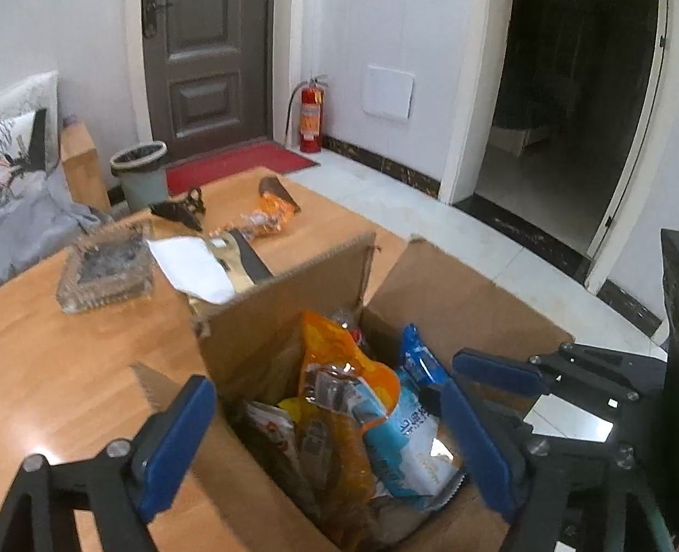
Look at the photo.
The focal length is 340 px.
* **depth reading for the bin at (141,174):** 1203 mm
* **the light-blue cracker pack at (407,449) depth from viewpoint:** 179 mm
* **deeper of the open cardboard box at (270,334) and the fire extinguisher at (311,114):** the fire extinguisher
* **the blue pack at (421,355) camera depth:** 215 mm
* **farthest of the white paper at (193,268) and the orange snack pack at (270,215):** the orange snack pack
